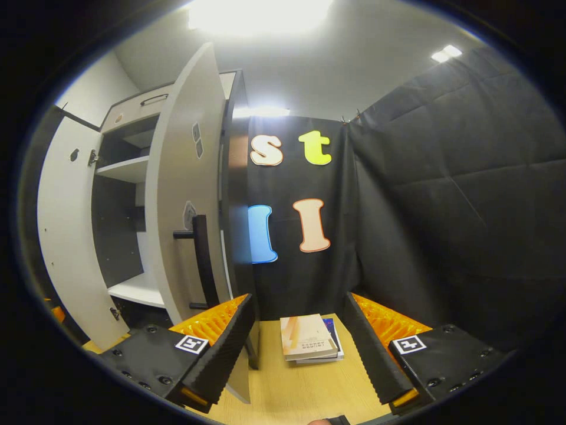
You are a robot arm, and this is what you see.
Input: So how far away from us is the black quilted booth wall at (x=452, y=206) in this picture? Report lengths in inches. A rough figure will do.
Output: 18 inches
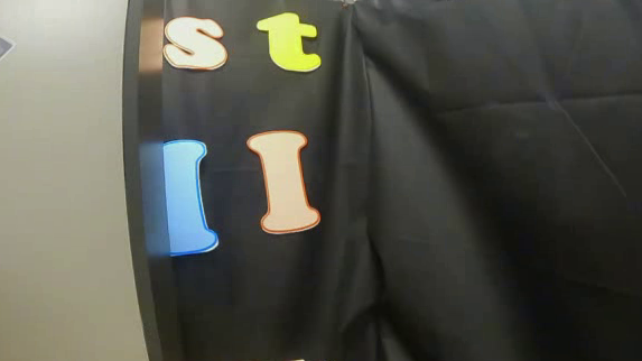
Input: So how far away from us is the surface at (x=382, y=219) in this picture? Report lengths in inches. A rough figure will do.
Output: 41 inches
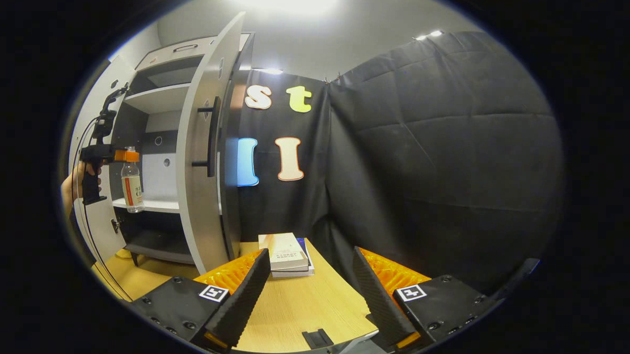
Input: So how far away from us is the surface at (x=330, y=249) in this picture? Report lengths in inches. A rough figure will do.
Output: 41 inches
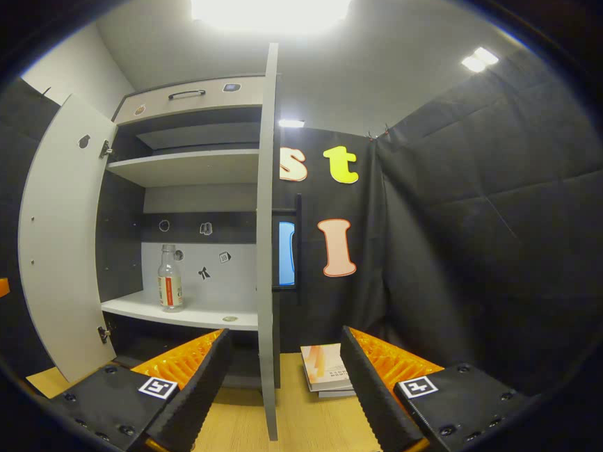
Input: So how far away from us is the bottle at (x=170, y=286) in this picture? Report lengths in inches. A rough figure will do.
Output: 19 inches
